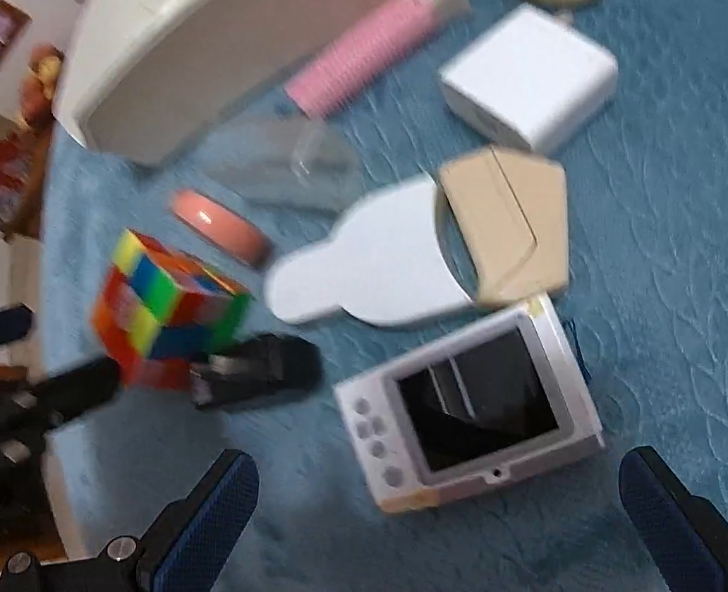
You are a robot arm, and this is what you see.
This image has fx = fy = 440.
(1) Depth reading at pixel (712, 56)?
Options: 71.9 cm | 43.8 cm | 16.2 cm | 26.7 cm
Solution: 16.2 cm
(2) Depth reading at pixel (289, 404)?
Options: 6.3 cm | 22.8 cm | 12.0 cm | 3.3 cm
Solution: 22.8 cm
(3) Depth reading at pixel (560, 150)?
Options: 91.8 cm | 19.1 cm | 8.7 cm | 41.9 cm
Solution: 19.1 cm
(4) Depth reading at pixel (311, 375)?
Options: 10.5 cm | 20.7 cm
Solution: 20.7 cm
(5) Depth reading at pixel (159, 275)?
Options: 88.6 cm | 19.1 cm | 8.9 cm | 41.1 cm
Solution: 19.1 cm
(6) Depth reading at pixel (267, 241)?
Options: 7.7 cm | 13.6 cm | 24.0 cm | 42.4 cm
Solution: 24.0 cm
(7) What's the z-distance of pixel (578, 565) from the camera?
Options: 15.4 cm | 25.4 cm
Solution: 15.4 cm
